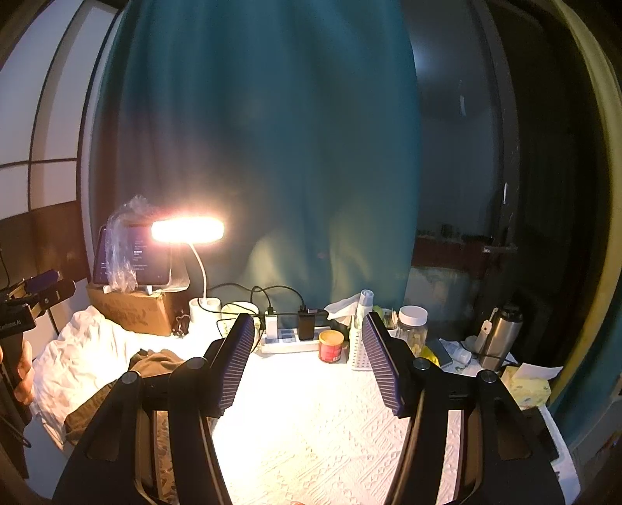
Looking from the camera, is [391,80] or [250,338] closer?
[250,338]

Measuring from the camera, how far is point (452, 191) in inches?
20.29

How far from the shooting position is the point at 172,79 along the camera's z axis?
0.424 m

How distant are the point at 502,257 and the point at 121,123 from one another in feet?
3.779

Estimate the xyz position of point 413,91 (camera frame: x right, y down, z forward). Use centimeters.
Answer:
(19.2, -29.5, 33.2)

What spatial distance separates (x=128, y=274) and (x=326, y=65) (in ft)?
2.102

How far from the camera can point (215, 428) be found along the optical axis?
307 millimetres

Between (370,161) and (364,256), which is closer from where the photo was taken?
(370,161)

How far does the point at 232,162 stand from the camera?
48.0 centimetres

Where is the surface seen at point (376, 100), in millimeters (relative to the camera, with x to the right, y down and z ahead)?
(124, -278, 362)

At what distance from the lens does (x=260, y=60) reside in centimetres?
38.5

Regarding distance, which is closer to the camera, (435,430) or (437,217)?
(435,430)

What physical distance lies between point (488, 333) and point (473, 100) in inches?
23.37

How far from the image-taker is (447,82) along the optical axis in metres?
0.429

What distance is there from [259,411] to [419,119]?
0.610 m

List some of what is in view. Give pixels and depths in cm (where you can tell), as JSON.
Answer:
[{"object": "shirt", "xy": [156, 361], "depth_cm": 39.6}, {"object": "white garment", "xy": [82, 357]}]

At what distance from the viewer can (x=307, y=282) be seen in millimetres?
545

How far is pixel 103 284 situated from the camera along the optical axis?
1.456 ft
